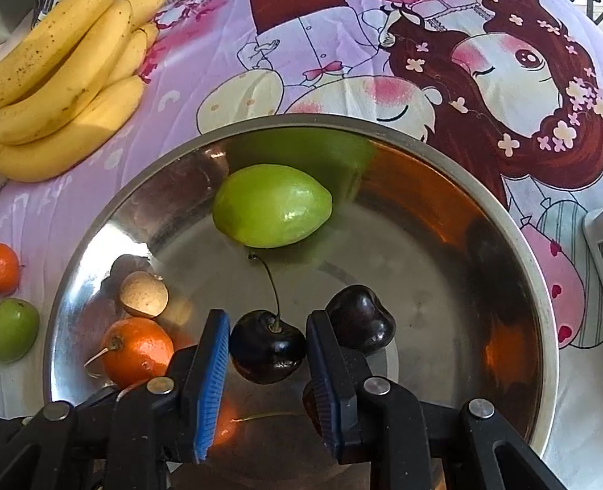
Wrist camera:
Input: What's the z-distance of the dark cherry at (265, 353) from the camera (m)? Leave out the unit.
Output: 0.113
Input: Tell me if point (200, 90) is nearer to the camera than 0.1 m.
Output: No.
Input: Find out if point (474, 23) is farther than 0.1 m from the camera
Output: Yes.
Input: How far back from the lens is point (204, 7) (m)? Leave out the unit.
Output: 0.282
Input: If you stretched a string from the dark cherry at (265, 353) straight to point (204, 7), how long would it be (m)? Leave out the unit.
Output: 0.333
